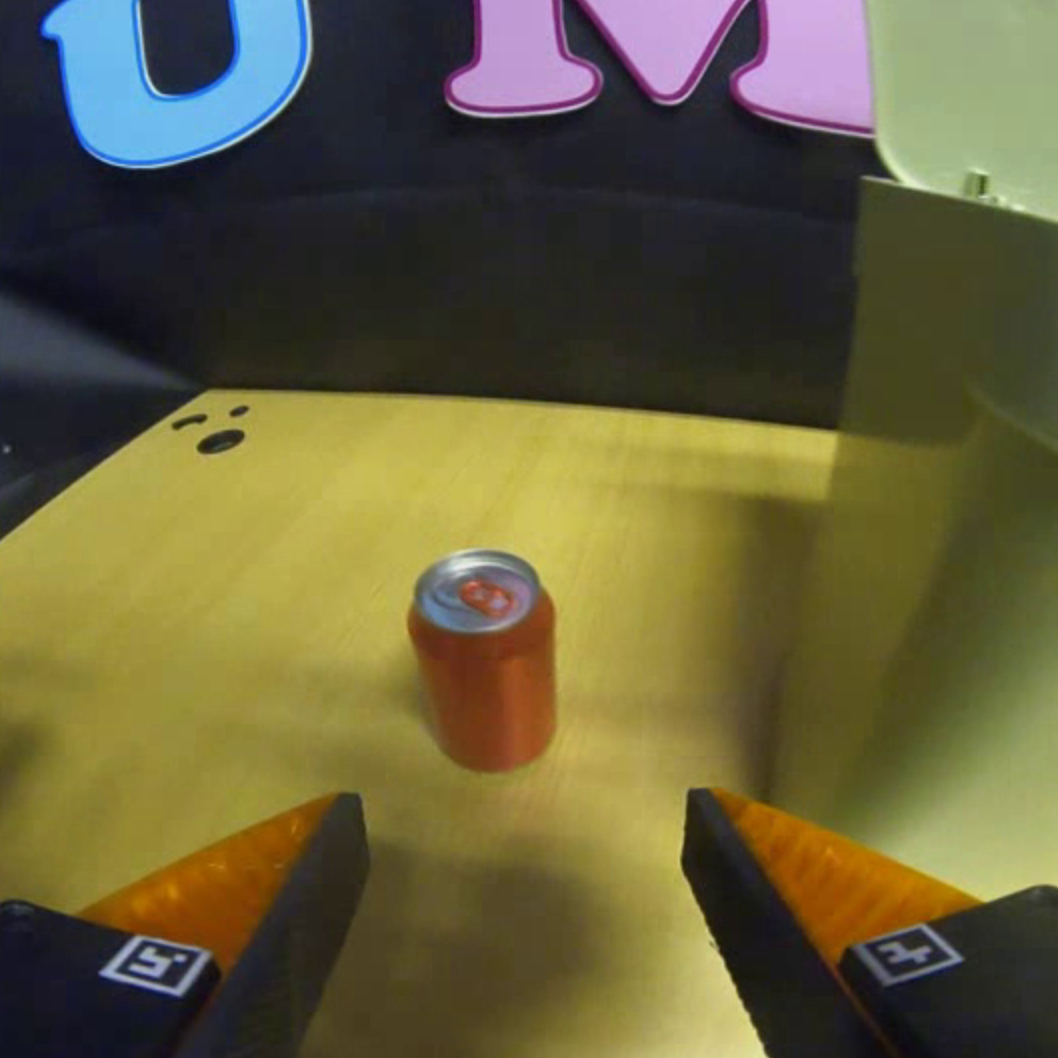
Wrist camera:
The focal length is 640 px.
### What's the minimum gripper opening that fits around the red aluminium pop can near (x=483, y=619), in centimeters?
5.6 cm or so.

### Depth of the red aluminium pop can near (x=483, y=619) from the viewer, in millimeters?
I'd say 250 mm.

